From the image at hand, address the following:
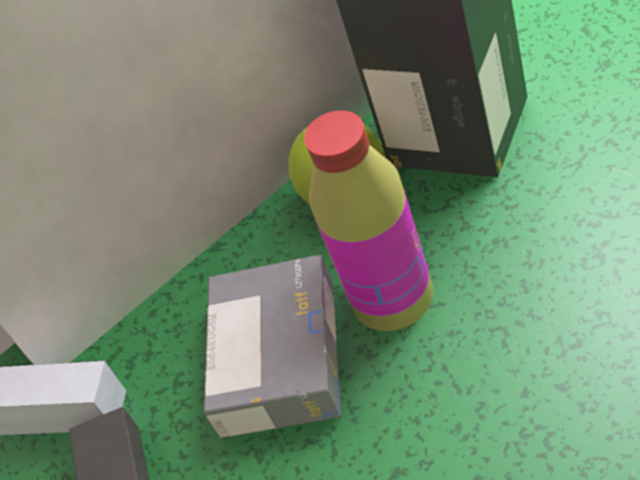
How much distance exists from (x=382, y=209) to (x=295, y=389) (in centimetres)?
10.8

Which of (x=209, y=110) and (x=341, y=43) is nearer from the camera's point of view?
(x=209, y=110)

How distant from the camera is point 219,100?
652 millimetres

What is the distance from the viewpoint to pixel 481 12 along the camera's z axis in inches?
23.90

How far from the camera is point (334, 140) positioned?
0.54 m

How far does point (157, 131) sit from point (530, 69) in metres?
0.26

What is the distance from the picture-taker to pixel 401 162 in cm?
70.1

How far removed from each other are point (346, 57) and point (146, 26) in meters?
0.16

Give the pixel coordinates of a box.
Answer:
[271, 348]

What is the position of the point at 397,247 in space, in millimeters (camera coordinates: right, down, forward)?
(41, 4, 580)

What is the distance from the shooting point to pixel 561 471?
547mm

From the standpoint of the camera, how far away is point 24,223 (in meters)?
0.60

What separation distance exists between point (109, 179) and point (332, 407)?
180 mm

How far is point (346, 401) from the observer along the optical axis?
606 millimetres

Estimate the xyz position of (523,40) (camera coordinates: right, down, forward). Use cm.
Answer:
(13.9, -13.6, 75.1)

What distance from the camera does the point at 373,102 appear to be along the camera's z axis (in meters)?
0.67

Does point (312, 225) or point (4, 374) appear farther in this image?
point (312, 225)

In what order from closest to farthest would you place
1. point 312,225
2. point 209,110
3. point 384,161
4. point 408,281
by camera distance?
point 384,161, point 408,281, point 209,110, point 312,225
